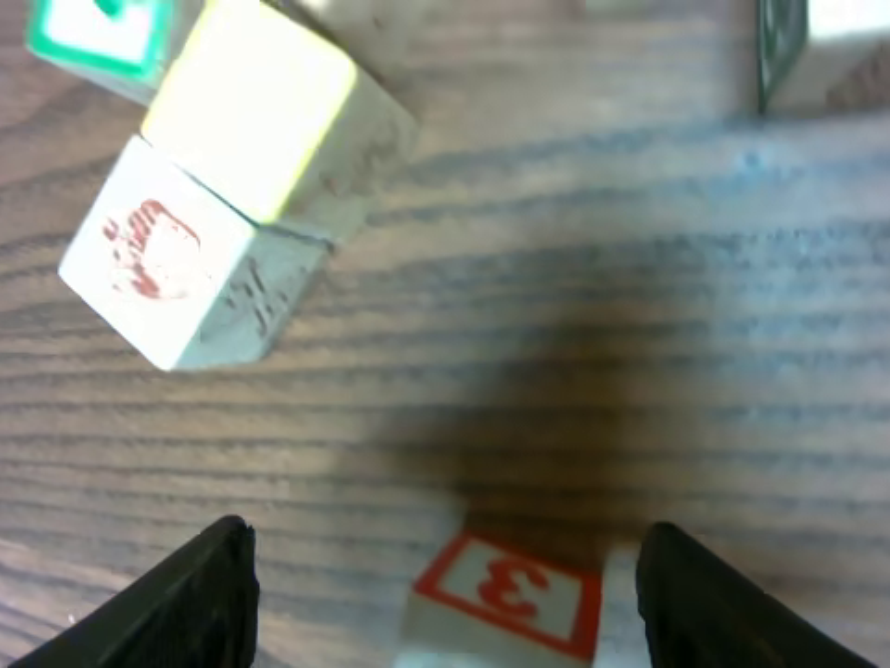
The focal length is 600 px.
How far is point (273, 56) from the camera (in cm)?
9.9
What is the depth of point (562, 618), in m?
0.096
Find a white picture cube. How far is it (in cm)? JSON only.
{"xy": [193, 279], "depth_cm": 10.2}
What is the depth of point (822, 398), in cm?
10.4
